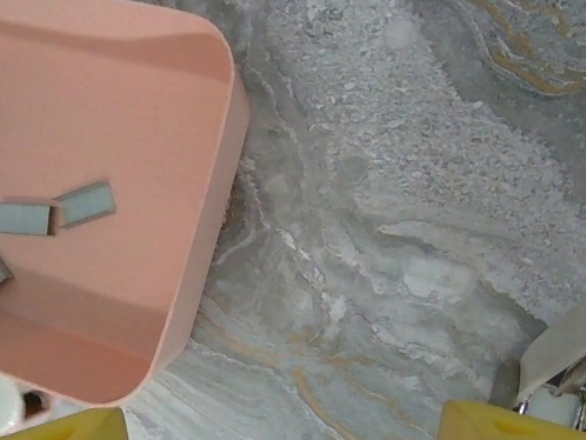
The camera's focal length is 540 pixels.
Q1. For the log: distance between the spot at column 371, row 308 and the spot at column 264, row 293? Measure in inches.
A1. 1.6in.

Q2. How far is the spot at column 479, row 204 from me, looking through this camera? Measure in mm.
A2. 193mm.

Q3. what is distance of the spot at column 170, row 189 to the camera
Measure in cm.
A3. 21.4cm.

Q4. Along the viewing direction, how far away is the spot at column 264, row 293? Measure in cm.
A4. 20.5cm.

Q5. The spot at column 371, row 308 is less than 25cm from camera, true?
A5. Yes.

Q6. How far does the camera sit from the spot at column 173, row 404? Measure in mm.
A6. 208mm.

